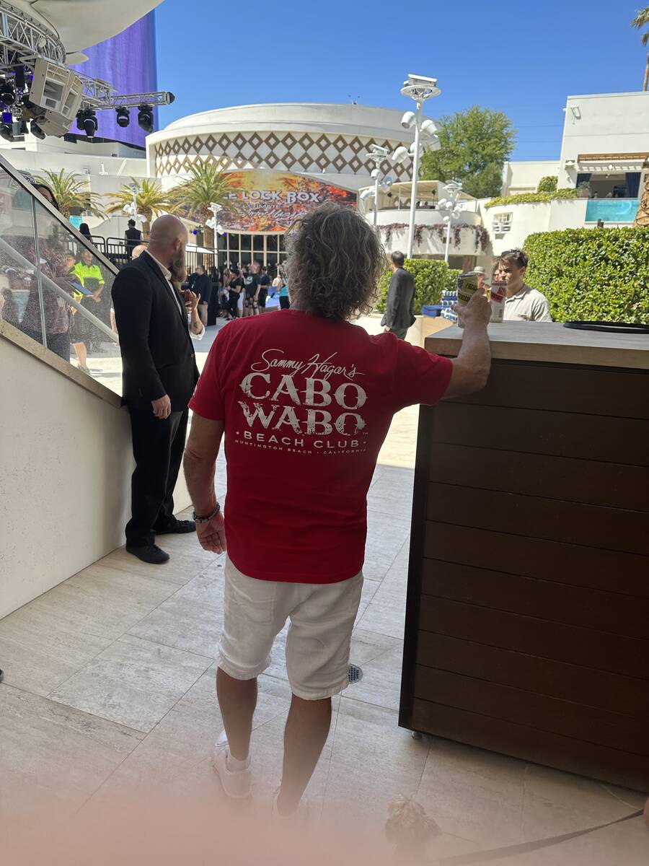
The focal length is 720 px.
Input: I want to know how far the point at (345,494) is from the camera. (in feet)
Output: 6.3
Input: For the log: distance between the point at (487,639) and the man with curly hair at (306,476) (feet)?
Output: 3.2
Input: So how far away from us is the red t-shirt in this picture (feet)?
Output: 6.0
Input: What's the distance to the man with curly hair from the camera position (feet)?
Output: 6.2
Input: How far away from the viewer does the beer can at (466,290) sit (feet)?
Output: 7.2
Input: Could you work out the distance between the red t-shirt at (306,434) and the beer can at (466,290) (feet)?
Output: 2.4
